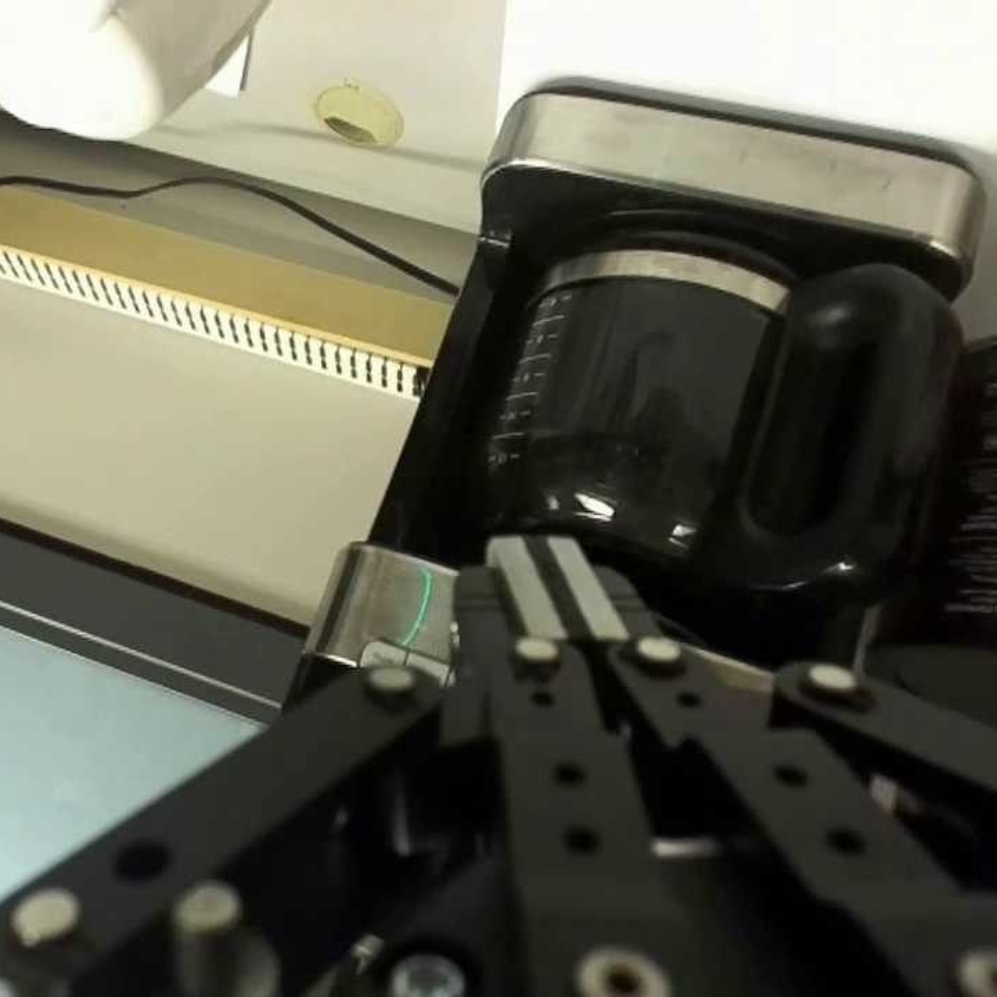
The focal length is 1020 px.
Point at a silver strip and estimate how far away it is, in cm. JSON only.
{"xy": [655, 265], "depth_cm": 41.5}
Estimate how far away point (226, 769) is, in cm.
10.7
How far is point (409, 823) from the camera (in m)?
0.123
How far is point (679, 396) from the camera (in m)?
0.402
